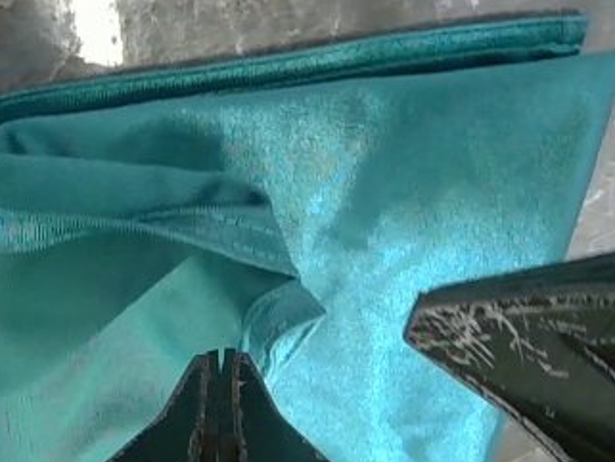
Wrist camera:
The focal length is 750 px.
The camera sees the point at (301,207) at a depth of 18.3cm.
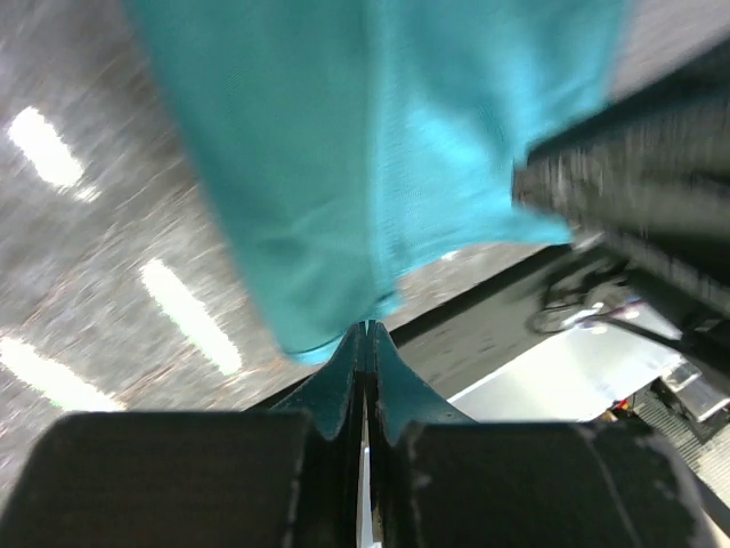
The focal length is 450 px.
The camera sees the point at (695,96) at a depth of 10.5cm.
